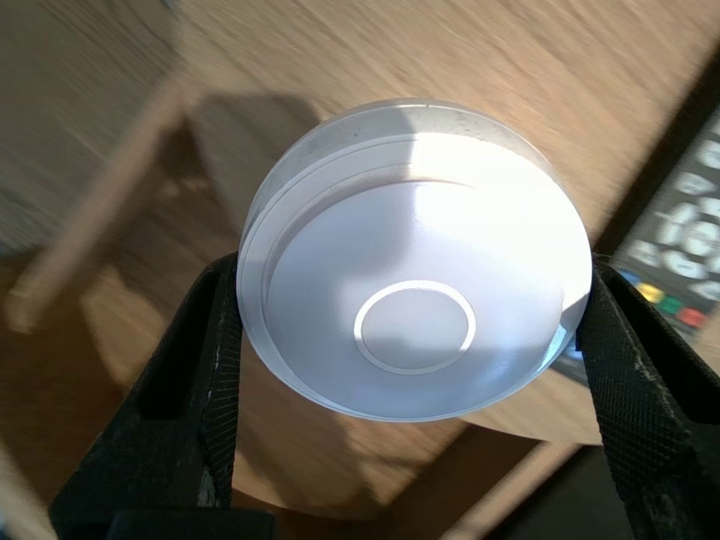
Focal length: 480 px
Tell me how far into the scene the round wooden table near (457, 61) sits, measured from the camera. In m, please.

0.185

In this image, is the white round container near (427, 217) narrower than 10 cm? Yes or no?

yes

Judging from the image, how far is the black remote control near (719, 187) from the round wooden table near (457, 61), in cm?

10.6

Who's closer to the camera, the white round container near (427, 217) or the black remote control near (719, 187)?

white round container

